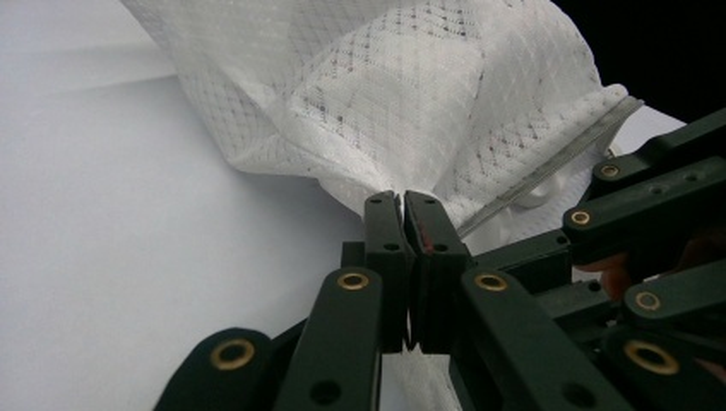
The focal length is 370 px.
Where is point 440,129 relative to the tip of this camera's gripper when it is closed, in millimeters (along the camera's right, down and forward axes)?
(22, -39, 39)

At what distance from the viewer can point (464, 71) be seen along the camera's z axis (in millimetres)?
160

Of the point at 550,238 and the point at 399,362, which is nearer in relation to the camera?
the point at 550,238

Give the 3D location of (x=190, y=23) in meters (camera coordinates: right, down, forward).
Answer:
(-0.089, -0.095, 0.191)

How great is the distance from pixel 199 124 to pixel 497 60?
0.175m

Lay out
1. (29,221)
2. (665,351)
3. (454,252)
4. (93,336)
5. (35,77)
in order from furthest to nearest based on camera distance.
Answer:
(35,77), (29,221), (93,336), (454,252), (665,351)

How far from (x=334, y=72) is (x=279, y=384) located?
0.131 m

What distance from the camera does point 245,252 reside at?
6.73 inches

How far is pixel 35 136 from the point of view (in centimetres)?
20.1

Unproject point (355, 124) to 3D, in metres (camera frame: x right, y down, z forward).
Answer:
(-0.003, -0.033, 0.151)

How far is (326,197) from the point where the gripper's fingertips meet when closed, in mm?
99

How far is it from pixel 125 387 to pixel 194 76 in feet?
0.497

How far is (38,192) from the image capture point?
0.175 m

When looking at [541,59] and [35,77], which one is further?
[35,77]

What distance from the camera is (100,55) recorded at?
0.268 metres

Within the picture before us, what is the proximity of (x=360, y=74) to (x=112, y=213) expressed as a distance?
0.132 metres

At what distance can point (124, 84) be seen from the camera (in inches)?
9.72

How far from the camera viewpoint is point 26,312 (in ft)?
0.449

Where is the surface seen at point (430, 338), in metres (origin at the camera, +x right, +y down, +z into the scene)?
(0.015, 0.029, 0.081)

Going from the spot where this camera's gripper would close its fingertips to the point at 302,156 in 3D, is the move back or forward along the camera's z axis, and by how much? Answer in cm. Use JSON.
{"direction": "forward", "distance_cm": 3.5}

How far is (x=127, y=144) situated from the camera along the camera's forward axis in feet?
0.682

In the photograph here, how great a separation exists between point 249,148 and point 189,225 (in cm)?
4.7

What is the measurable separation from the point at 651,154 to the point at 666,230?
0.090 ft

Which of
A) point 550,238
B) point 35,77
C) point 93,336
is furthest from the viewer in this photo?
point 35,77

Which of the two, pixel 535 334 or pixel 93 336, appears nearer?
pixel 535 334

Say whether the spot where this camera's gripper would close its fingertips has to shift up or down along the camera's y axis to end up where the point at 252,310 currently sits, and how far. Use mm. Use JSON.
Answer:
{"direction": "down", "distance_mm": 35}

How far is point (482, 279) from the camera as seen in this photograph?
0.071m
